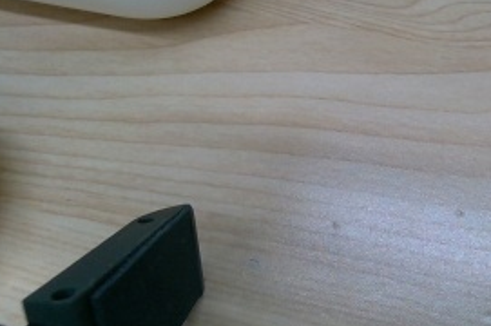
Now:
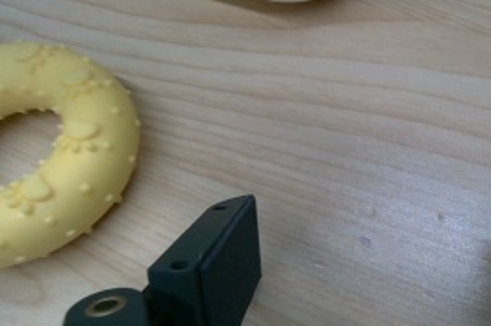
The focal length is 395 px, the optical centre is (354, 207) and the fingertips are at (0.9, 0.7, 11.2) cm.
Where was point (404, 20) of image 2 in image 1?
[288, 25]
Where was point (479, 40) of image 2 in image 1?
[367, 37]
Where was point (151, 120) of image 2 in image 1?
[8, 161]
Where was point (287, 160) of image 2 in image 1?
[165, 186]
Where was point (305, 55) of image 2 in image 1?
[183, 72]
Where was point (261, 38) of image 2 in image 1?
[135, 60]
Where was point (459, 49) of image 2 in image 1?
[347, 49]
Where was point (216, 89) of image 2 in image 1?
[84, 119]
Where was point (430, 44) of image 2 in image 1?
[316, 46]
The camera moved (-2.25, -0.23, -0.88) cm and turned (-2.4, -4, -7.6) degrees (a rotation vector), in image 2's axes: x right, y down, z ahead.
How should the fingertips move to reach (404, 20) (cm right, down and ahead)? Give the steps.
Same point in image 1: (288, 25)
Lens distortion: small
With the camera's turn undone = (288, 25) rotated by (2.4, 4, 7.6) degrees = (341, 0)
Shift in x = 341 − 404 = -63 px
Pixels from centre = 341 − 354 = -13 px
Depth = (focal length × move right − pixels from centre × move ahead) / shift = (395 × (-2.25) − (-13) × (-0.88)) / (-63) = (-888.75 − 11.44) / (-63) = -900.19 / (-63) = 14.3 cm
Right of the camera = (x − centre x) × depth / focal length = (404 − 354) × 14.3 / 395 = 1.8 cm
Down from the camera = (y − centre y) × depth / focal length = (20 − 207) × 14.3 / 395 = -6.8 cm
From the fingertips = (right, down, depth) − fingertips = (1.8, -6.8, 14.3) − (0.9, 0.7, 11.2) = (0.9, -7.5, 3.1) cm
Between the fingers? no
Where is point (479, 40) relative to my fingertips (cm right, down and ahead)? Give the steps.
Same point in image 1: (367, 37)
Lens distortion: small
With the camera's turn undone = (367, 37) rotated by (2.4, 4, 7.6) degrees = (419, 21)
Shift in x = 419 − 479 = -60 px
Pixels from centre = 419 − 354 = 65 px
Depth = (focal length × move right − pixels from centre × move ahead) / shift = (395 × (-2.25) − 65 × (-0.88)) / (-60) = (-888.75 − (-57.2)) / (-60) = -831.55 / (-60) = 13.9 cm
Right of the camera = (x − centre x) × depth / focal length = (479 − 354) × 13.9 / 395 = 4.4 cm
Down from the camera = (y − centre y) × depth / focal length = (40 − 207) × 13.9 / 395 = -5.9 cm
From the fingertips = (right, down, depth) − fingertips = (4.4, -5.9, 13.9) − (0.9, 0.7, 11.2) = (3.5, -6.6, 2.7) cm
Between the fingers? no
